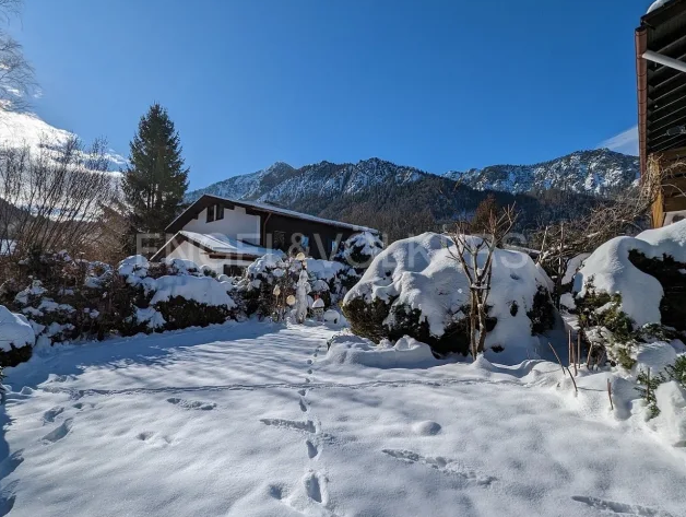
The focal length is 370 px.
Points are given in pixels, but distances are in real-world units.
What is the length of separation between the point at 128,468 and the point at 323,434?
1.24 m

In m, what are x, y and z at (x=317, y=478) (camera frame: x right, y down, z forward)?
(-0.15, 1.21, 2.06)

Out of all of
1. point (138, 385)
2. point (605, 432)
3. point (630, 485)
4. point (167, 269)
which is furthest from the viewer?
point (167, 269)

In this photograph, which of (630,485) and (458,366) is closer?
(630,485)

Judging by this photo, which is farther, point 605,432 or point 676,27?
point 676,27

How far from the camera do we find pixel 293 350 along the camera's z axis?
20.2 feet

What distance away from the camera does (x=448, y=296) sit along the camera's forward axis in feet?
16.8

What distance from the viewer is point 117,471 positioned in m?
2.21

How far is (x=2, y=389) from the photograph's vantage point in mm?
3797

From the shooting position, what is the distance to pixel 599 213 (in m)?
7.01

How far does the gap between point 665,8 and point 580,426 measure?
280 inches

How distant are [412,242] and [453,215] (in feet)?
8.45

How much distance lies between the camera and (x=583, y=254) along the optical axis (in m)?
6.32

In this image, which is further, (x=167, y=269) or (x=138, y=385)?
(x=167, y=269)

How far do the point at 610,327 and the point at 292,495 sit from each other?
11.1 ft

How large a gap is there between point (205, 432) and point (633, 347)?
12.1 ft

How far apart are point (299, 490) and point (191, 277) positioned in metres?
8.83

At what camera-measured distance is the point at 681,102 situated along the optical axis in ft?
31.8

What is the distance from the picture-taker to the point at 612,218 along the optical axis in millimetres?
6918

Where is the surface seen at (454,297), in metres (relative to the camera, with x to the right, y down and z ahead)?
(1.52, 0.53, 5.06)

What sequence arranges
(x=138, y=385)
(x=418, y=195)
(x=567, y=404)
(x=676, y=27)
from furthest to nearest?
1. (x=418, y=195)
2. (x=676, y=27)
3. (x=138, y=385)
4. (x=567, y=404)

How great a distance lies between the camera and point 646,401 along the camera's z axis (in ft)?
8.26

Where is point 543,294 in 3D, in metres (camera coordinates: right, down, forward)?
(2.85, 0.50, 5.33)
